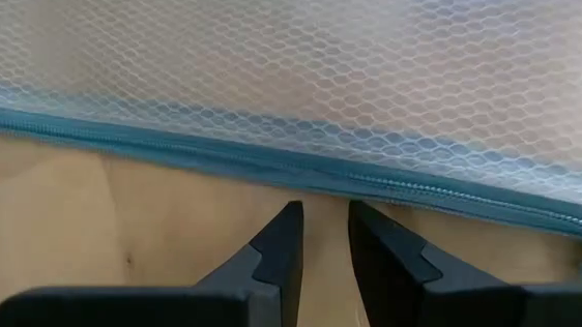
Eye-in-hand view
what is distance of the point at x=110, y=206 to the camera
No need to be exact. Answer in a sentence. The distance between the lens and the point at x=110, y=206 is 13cm.
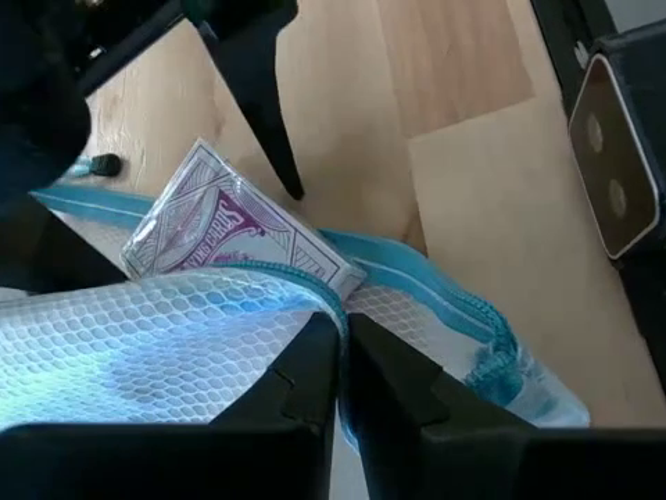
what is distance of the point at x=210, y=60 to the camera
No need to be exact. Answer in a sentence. The distance between the lens and the point at x=210, y=60 is 23cm.
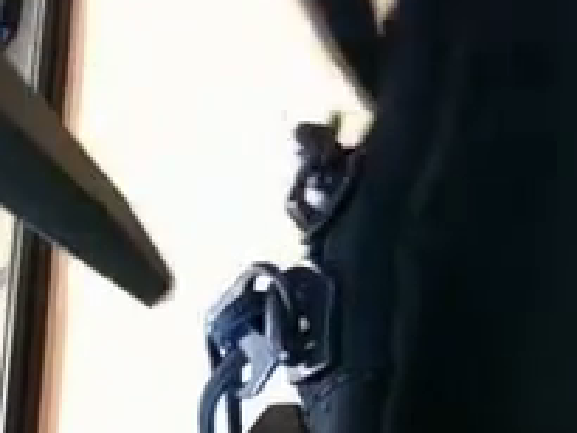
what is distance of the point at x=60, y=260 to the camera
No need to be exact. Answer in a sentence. The distance between the lens and the point at x=60, y=260 is 58cm.
